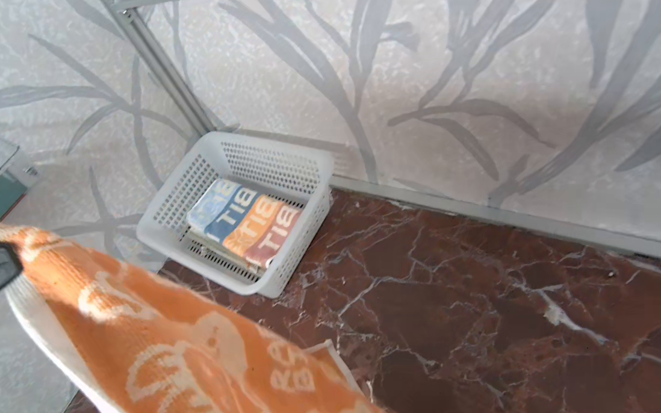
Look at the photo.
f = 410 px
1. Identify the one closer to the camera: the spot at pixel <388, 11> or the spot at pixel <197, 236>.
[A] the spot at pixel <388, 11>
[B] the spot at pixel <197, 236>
A
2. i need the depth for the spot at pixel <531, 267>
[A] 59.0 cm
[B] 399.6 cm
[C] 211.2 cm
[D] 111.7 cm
A
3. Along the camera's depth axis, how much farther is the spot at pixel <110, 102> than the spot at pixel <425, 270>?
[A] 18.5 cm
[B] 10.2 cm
B
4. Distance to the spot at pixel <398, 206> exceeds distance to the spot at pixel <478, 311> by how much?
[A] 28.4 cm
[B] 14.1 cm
B
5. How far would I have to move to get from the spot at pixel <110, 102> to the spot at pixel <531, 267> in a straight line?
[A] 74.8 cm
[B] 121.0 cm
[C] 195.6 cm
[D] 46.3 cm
A
